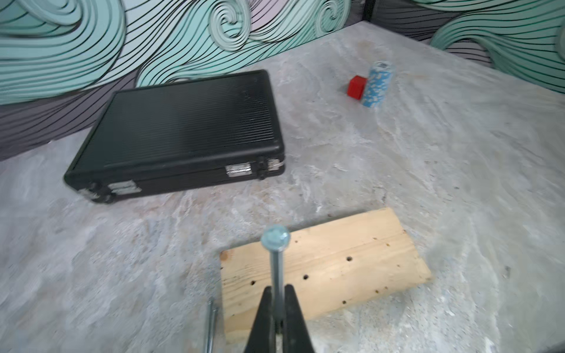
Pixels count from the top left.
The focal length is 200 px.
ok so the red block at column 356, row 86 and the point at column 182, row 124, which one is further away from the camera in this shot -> the red block at column 356, row 86
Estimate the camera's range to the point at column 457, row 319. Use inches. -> about 8.1 inches
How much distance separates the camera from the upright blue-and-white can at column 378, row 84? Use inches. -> about 14.7 inches
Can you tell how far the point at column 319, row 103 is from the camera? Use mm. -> about 424 millimeters
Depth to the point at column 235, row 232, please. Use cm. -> about 27.0 centimeters
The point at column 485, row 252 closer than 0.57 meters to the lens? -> yep
